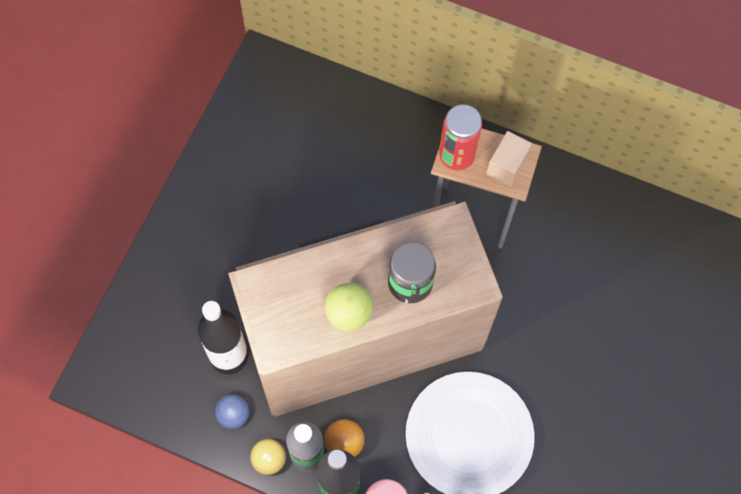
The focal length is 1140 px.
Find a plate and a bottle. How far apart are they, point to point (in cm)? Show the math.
Plate: pixel (469, 434), depth ~ 221.9 cm
Bottle: pixel (305, 445), depth ~ 204.1 cm
Difference across the image ~ 30.9 cm
Depth difference = 221.9 - 204.1 = 17.8 cm
Straight-line distance = sqrt(difference across the image**2 + depth difference**2) = sqrt(30.9**2 + 17.8**2) = 35.7 cm
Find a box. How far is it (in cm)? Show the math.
Location: (509, 158)
Edges: (497, 179), (520, 137)
Apparent size = sqrt((520 - 497)**2 + (179 - 137)**2) = 48 px
Actual size ~ 8.7 cm
Distance = focal length * actual size / apparent size = 1140 * 8.7 / 48 = 206.6 cm
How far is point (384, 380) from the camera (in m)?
2.252
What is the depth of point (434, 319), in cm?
196.9
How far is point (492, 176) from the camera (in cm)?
211.0
